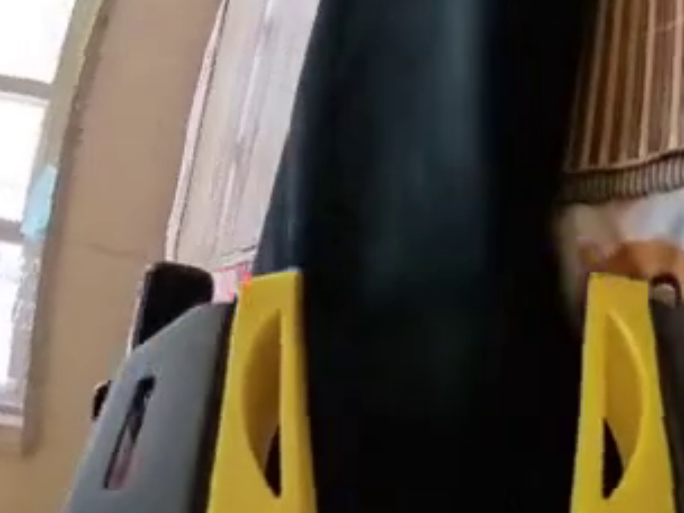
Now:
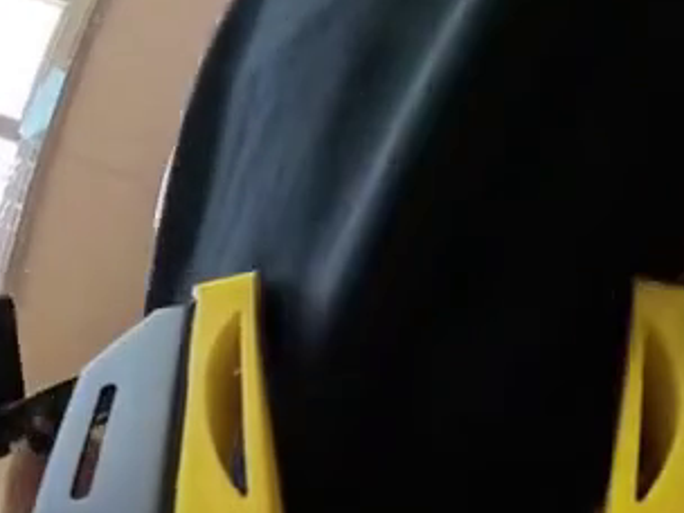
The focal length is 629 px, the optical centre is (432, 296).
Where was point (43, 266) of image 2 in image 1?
[62, 359]
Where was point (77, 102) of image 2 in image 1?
[73, 194]
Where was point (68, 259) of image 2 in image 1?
[90, 347]
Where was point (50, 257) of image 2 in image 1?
[67, 349]
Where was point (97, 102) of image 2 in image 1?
[95, 185]
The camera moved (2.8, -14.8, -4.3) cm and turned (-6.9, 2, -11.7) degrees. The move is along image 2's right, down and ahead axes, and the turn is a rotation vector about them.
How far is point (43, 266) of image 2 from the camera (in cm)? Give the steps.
In image 1: (62, 359)
Lens distortion: too large to triangulate
Estimated depth ≈ 158.5 cm
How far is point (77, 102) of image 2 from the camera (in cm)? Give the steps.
In image 1: (73, 194)
Lens distortion: too large to triangulate
Estimated depth ≈ 149.9 cm
